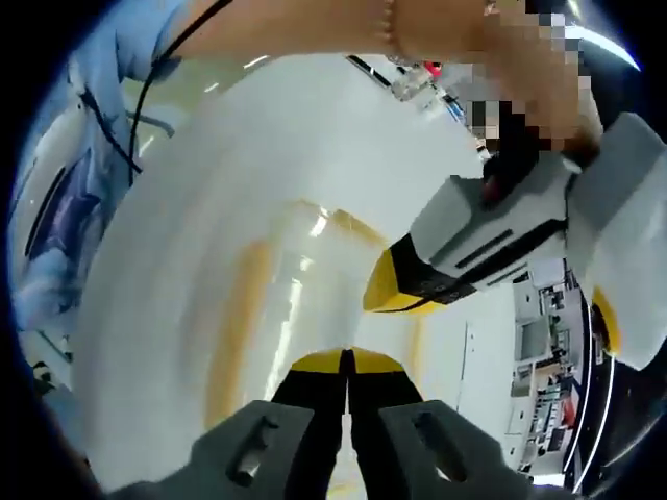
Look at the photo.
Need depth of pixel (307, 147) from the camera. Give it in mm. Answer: 266 mm.
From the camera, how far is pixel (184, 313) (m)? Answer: Depth: 0.135 m.
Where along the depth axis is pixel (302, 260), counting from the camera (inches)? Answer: The depth is 8.5 in.
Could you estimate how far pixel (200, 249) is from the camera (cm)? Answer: Somewhere near 15.8 cm.
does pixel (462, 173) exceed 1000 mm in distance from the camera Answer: no
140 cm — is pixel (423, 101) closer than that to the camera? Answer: yes
